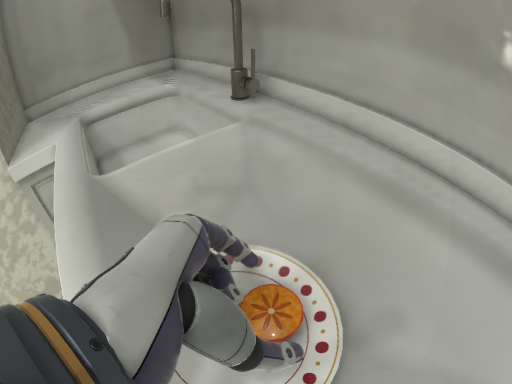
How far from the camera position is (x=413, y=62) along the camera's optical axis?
0.33m

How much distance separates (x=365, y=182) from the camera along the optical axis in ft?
1.18

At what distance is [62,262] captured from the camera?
0.796 feet

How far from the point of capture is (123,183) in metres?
0.37

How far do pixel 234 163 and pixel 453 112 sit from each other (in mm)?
392

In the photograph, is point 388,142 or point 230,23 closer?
point 388,142

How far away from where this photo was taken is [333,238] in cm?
27.8

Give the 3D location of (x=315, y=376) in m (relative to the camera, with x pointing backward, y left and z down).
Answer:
(-0.153, -0.046, 0.144)

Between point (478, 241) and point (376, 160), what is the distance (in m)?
0.23

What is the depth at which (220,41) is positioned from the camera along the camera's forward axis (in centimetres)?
73.4

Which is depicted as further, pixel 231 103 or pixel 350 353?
pixel 231 103

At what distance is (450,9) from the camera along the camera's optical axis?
0.23 meters

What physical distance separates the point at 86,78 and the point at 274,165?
994mm

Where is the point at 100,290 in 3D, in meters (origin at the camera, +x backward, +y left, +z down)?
(-0.066, 0.051, 0.032)

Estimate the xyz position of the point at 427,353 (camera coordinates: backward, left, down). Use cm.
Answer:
(-15.9, -16.2, 15.2)

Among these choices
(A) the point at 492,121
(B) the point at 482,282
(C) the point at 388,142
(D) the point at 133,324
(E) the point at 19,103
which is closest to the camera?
(D) the point at 133,324

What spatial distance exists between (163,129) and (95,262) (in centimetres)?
78.1

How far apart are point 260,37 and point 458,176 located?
0.59 meters

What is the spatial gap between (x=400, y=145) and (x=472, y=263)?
0.27 meters

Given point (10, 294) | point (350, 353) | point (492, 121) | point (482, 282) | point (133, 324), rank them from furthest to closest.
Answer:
point (10, 294) → point (492, 121) → point (482, 282) → point (350, 353) → point (133, 324)

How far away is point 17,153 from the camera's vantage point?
0.50 m

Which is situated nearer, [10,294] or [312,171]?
[312,171]

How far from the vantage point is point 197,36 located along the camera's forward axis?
0.83 meters
